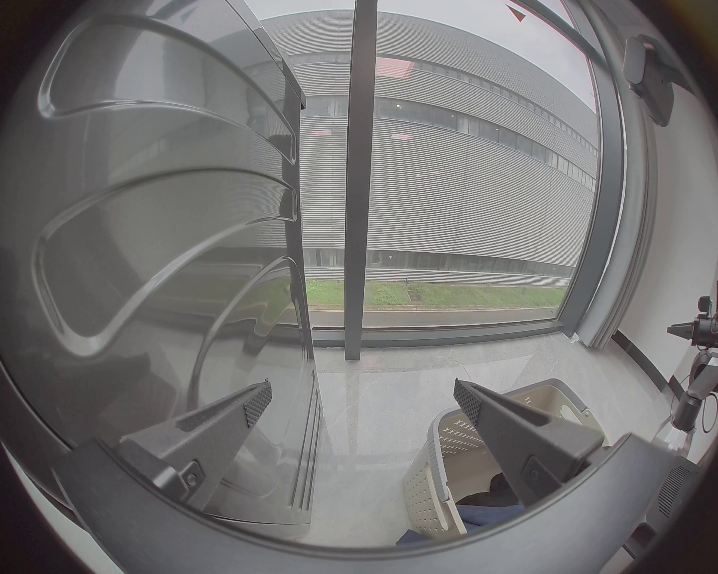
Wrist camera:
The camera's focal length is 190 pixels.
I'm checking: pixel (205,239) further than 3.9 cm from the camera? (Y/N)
Y.
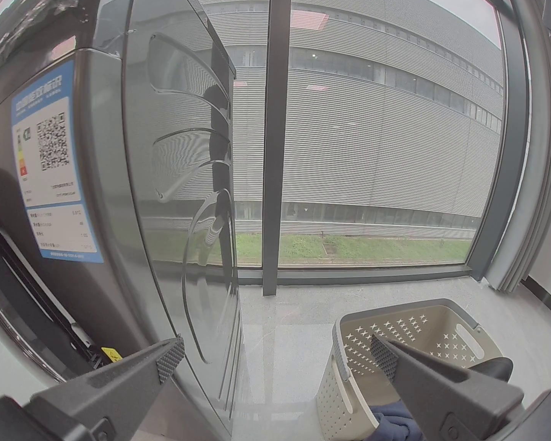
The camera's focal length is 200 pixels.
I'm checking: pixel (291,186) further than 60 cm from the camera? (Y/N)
Y.
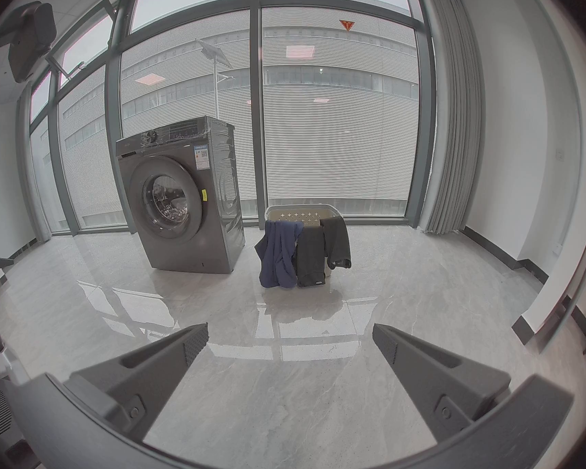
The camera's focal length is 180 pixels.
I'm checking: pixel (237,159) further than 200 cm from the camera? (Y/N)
N.
